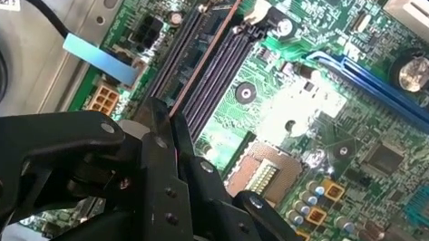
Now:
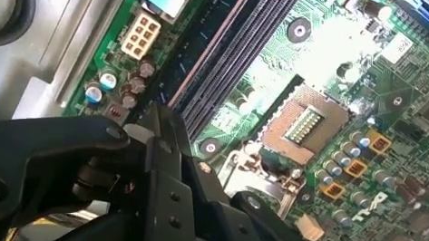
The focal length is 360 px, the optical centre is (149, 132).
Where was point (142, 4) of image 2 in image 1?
[102, 77]
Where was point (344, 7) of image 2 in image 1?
[281, 72]
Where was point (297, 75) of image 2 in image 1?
[249, 132]
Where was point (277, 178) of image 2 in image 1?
hidden
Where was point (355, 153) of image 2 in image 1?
[312, 201]
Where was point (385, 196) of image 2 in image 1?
out of view
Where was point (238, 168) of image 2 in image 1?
hidden
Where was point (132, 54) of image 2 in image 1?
hidden
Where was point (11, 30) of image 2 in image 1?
out of view
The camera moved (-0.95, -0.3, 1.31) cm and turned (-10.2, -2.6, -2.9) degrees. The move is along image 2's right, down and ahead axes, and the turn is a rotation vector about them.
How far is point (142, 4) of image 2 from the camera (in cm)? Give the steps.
Match in image 1: (102, 77)
Lens distortion: small
Corrected for the turn = (102, 77) rotated by (10.2, 2.6, 2.9) degrees = (121, 7)
Shift in x = 121 - 142 = -21 px
Pixels from centre = 121 - 149 = -28 px
Depth = (focal length · move right - pixels from centre · move ahead) / shift = (360 · (-0.95) - (-28) · 1.31) / (-21) = (-342 - (-36.68)) / (-21) = -305.32 / (-21) = 14.5 cm
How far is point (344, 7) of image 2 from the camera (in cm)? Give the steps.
Match in image 1: (281, 72)
Lens distortion: small
Corrected for the turn = (281, 72) rotated by (10.2, 2.6, 2.9) degrees = (311, 9)
Shift in x = 311 - 344 = -33 px
Pixels from centre = 311 - 149 = 162 px
Depth = (focal length · move right - pixels from centre · move ahead) / shift = (360 · (-0.95) - 162 · 1.31) / (-33) = (-342 - 212.22) / (-33) = -554.22 / (-33) = 16.8 cm
